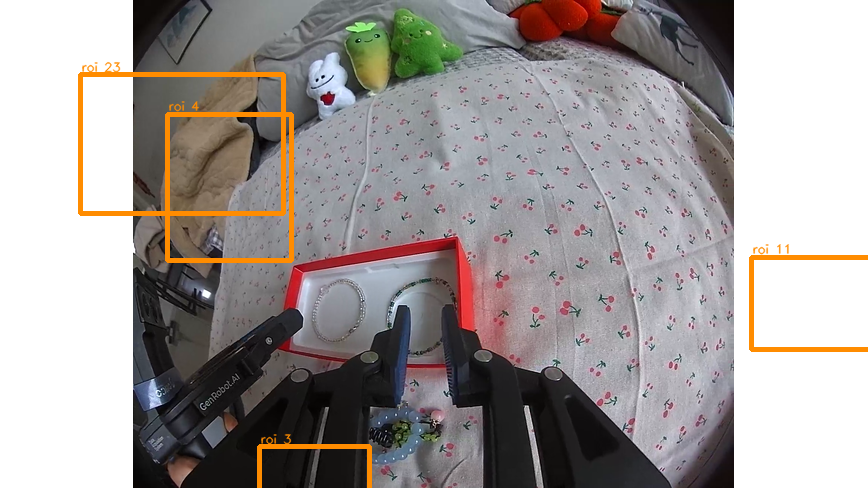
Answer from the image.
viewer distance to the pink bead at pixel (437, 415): 157 millimetres
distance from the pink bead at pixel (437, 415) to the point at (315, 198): 368 millimetres
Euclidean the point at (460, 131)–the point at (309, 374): 315 millimetres
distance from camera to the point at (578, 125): 228 millimetres
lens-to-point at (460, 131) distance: 283 millimetres
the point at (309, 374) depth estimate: 64 millimetres
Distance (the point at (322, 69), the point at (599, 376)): 768 millimetres
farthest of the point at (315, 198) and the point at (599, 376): the point at (315, 198)
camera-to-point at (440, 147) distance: 286 millimetres
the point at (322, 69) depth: 417 millimetres
